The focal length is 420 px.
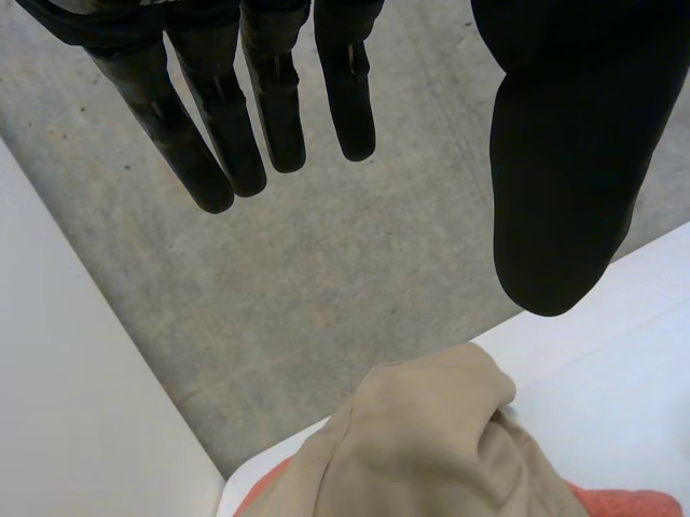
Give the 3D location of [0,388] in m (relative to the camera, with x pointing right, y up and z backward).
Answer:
(-0.324, -0.119, -0.394)

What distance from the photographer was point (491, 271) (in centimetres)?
66.2

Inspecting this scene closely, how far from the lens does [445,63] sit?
60.3cm

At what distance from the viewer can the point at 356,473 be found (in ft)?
0.938

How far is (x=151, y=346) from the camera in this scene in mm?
632

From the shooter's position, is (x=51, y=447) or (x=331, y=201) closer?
(x=51, y=447)

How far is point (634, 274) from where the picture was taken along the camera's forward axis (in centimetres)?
60.5

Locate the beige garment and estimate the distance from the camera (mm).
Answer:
(431, 453), 268 mm

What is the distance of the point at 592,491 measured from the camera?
0.298 m

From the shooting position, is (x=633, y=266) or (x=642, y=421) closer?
(x=642, y=421)

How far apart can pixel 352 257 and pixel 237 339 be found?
21.4 centimetres

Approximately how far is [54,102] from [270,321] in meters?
0.422

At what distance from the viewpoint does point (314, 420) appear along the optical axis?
2.208 ft

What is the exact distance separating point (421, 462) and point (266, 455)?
464 mm

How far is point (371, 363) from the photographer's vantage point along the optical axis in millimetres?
667

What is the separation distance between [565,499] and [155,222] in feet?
1.880

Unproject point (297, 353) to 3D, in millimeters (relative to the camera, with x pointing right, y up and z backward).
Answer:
(-76, -142, -654)
